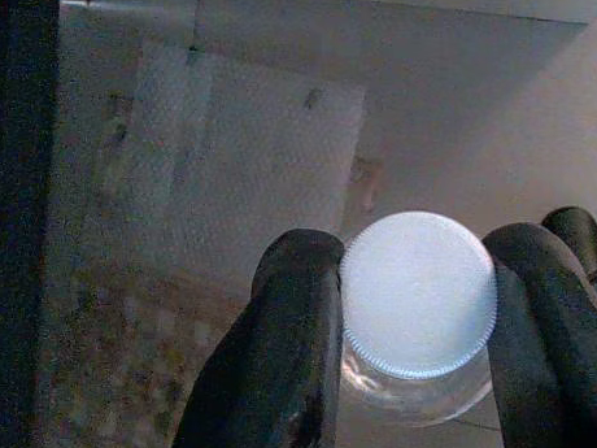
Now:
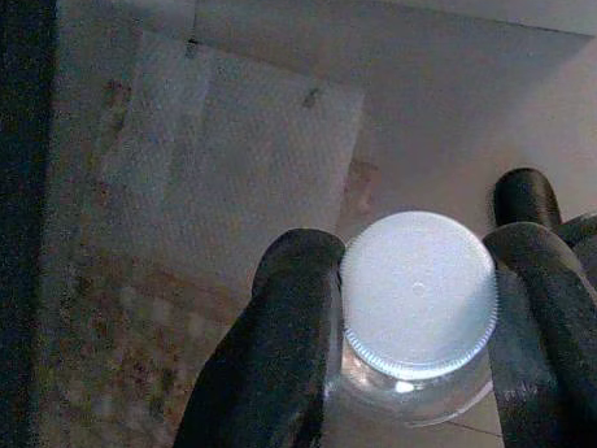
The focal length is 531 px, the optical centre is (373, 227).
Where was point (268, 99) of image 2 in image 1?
[269, 102]
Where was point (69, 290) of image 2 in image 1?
[72, 304]
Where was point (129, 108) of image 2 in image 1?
[131, 118]
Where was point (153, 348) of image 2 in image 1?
[158, 361]
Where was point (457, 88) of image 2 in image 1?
[456, 82]
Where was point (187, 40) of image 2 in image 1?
[188, 49]
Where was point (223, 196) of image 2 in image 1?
[227, 201]
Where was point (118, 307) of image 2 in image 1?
[122, 319]
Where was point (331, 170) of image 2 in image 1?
[334, 169]
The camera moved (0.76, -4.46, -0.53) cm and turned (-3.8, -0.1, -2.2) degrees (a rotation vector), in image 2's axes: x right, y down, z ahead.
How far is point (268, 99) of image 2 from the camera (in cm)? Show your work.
Same point in image 1: (269, 102)
Lens distortion: small
Without the rotation = (269, 102) rotated by (3.8, 0.1, 2.2) degrees = (274, 60)
Shift in y = 60 - 99 = -39 px
Pixels from centre = 60 - 227 = -167 px
Depth = (focal length · move down - pixels from centre · move ahead) / shift = (531 · (-4.46) - (-167) · (-0.53)) / (-39) = (-2368.26 - 88.51) / (-39) = -2456.77 / (-39) = 63.0 cm
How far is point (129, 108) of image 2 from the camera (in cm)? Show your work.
Same point in image 1: (131, 118)
Lens distortion: small
Without the rotation = (131, 118) rotated by (3.8, 0.1, 2.2) degrees = (133, 71)
Shift in y = 71 - 108 = -37 px
Pixels from centre = 71 - 227 = -156 px
Depth = (focal length · move down - pixels from centre · move ahead) / shift = (531 · (-4.46) - (-156) · (-0.53)) / (-37) = (-2368.26 - 82.68) / (-37) = -2450.94 / (-37) = 66.2 cm
